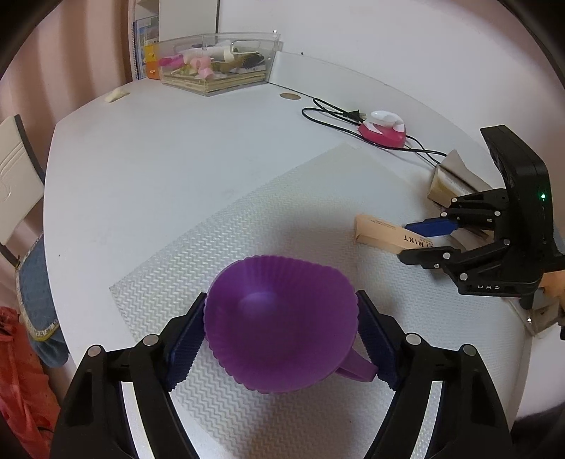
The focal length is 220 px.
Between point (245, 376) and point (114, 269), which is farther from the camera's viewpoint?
point (114, 269)

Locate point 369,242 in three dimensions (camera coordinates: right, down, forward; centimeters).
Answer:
(8.2, 0.0, 19.0)

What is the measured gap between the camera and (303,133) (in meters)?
0.302

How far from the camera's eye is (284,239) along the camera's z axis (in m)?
0.186

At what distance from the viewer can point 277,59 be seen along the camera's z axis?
39.7 centimetres

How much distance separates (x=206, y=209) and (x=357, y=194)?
0.163 m

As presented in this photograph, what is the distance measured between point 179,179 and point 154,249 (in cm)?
9.1

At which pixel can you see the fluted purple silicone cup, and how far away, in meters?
(279,321), 0.108 meters

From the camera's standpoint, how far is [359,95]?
13.63 inches

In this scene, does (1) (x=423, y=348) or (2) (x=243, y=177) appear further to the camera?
(2) (x=243, y=177)

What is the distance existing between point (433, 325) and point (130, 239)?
29.0cm

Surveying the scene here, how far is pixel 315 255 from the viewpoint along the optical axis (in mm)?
180

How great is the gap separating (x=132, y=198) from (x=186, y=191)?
6.5cm

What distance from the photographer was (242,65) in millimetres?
377

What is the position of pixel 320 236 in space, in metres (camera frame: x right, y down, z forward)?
(0.036, -0.005, 0.192)

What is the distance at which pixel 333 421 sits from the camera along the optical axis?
4.22 inches

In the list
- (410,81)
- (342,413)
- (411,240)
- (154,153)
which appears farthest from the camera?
(410,81)

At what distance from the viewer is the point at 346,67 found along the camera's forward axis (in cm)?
33.0
